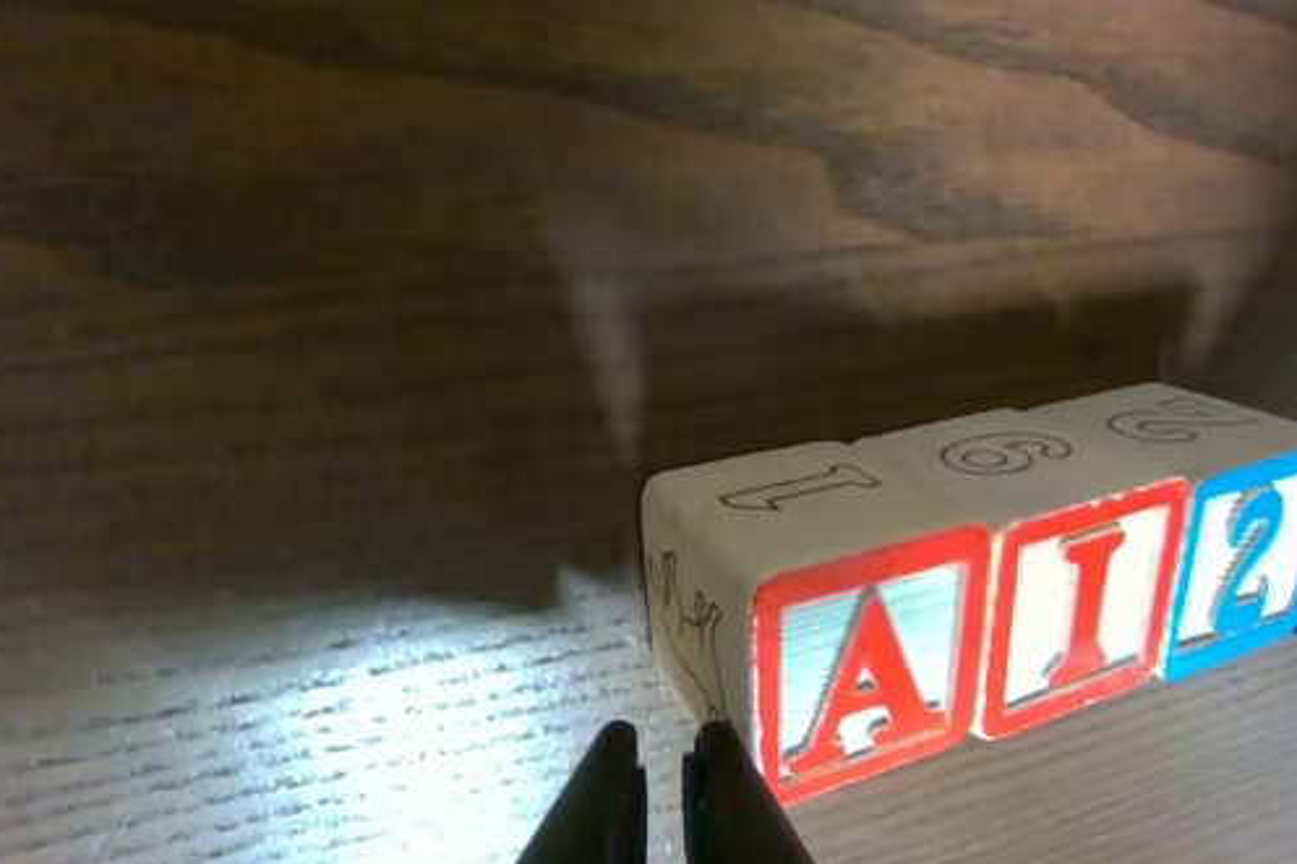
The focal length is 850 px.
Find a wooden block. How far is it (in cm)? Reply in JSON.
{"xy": [1079, 507], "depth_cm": 9.6}
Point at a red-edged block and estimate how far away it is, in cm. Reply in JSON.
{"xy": [870, 617], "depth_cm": 8.9}
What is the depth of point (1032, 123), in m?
0.111
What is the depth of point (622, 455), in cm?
10.5
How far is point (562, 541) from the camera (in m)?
0.106
